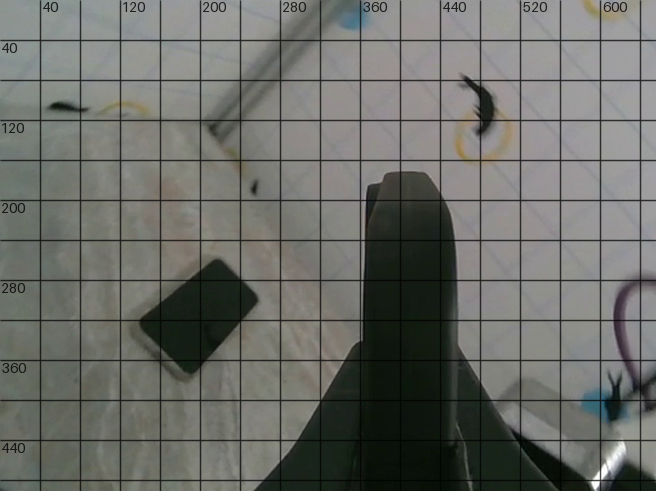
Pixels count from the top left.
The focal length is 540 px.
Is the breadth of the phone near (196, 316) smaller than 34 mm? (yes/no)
no
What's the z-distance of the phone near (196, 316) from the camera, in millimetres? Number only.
519
